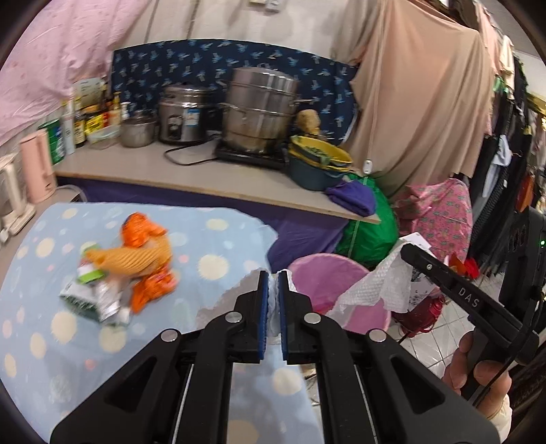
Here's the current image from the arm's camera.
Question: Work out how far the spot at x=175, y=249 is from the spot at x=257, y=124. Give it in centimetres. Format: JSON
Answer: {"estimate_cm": 50.5}

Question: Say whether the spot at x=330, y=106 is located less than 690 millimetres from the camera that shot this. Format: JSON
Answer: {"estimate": false}

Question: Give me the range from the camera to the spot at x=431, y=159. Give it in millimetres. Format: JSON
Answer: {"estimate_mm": 863}

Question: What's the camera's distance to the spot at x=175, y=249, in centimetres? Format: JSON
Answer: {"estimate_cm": 40.5}

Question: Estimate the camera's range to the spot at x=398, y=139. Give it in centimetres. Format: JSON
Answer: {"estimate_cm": 87.8}

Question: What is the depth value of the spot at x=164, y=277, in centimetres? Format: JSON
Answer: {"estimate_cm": 31.9}

